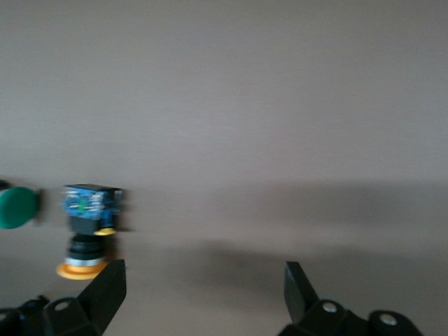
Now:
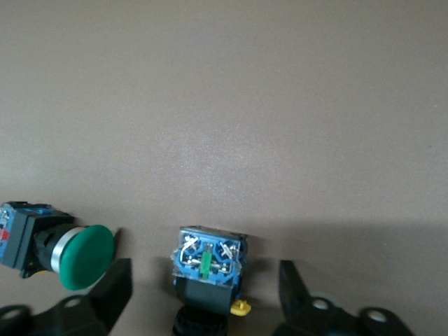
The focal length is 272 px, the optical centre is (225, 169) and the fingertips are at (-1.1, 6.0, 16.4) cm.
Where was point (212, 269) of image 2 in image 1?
[86, 209]
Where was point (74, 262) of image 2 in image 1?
[3, 211]
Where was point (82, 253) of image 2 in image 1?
[8, 205]
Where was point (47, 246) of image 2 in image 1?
out of view
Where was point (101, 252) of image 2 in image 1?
[23, 204]
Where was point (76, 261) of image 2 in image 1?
[4, 210]
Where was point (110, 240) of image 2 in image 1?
[31, 196]
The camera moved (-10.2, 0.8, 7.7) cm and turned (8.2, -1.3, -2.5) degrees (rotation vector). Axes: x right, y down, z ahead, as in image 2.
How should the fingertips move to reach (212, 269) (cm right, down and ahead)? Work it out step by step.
Match in image 1: (86, 209)
Lens distortion: small
With the camera's turn undone = (86, 209) rotated by (-8.2, 1.3, 2.5) degrees = (87, 243)
Disparity in x = 87 - 212 = -125 px
Pixels from centre = 87 - 225 = -138 px
Depth = (focal length · move right - pixels from centre · move ahead) / disparity = (272 · (-10.2) - (-138) · 7.7) / (-125) = (-2774.4 - (-1062.6)) / (-125) = -1711.8 / (-125) = 13.7 cm
Right of the camera = (x - centre x) · depth / focal length = (212 - 225) · 13.7 / 272 = -0.7 cm
Down from the camera = (y - centre y) · depth / focal length = (269 - 169) · 13.7 / 272 = 5.0 cm
From the fingertips = (right, down, depth) - fingertips = (-0.7, 5.0, 13.7) - (-1.1, 6.0, 16.4) = (0.4, -1.0, -2.7) cm
Would the fingertips close on that exact spot? maybe
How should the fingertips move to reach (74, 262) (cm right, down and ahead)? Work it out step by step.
Match in image 1: (3, 211)
Lens distortion: small
With the camera's turn undone = (3, 211) rotated by (-8.2, 1.3, 2.5) degrees = (4, 241)
Disparity in x = 4 - 74 = -70 px
Pixels from centre = 4 - 225 = -221 px
Depth = (focal length · move right - pixels from centre · move ahead) / disparity = (272 · (-10.2) - (-221) · 7.7) / (-70) = (-2774.4 - (-1701.7)) / (-70) = -1072.7 / (-70) = 15.3 cm
Right of the camera = (x - centre x) · depth / focal length = (74 - 225) · 15.3 / 272 = -8.5 cm
Down from the camera = (y - centre y) · depth / focal length = (262 - 169) · 15.3 / 272 = 5.2 cm
From the fingertips = (right, down, depth) - fingertips = (-8.5, 5.2, 15.3) - (-1.1, 6.0, 16.4) = (-7.4, -0.8, -1.1) cm
Would the fingertips close on that exact spot? no
